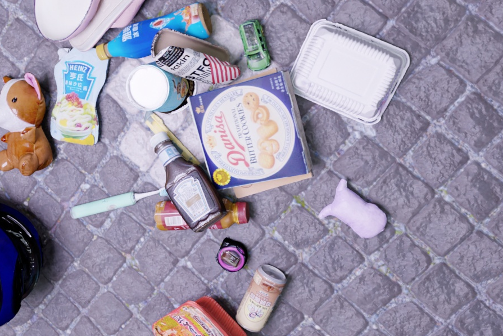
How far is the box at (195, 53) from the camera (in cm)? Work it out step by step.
Endpoints: (151, 45), (240, 74)
Real span ≈ 16.1 cm
Span in pixels = √((240 − 151)² + (74 − 45)²) = 94 px
Focal length ≈ 520 px
Depth = focal length × real span / span in pixels = 520 × 16.1 / 94 = 89.1 cm
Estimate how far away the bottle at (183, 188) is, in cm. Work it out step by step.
Endpoints: (154, 134), (212, 224)
Real span ≈ 19.5 cm
Span in pixels = √((212 − 154)² + (224 − 134)²) = 107 px
Depth = focal length × real span / span in pixels = 520 × 19.5 / 107 = 94.8 cm
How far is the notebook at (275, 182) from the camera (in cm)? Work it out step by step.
Endpoints: (272, 68), (272, 188)
Real span ≈ 22.1 cm
Span in pixels = 188 − 68 = 120 px
Depth = focal length × real span / span in pixels = 520 × 22.1 / 120 = 95.8 cm
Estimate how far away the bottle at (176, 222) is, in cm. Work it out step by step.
Endpoints: (154, 216), (249, 213)
Real span ≈ 17.9 cm
Span in pixels = √((249 − 154)² + (216 − 213)²) = 95 px
Depth = focal length × real span / span in pixels = 520 × 17.9 / 95 = 98.0 cm
